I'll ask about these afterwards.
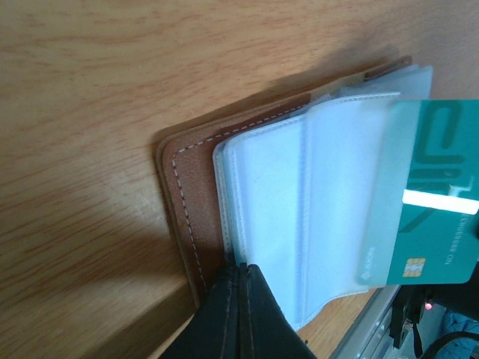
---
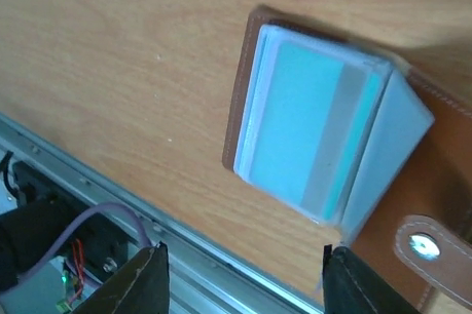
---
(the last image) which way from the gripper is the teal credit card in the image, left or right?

right

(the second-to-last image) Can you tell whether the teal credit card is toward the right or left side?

right

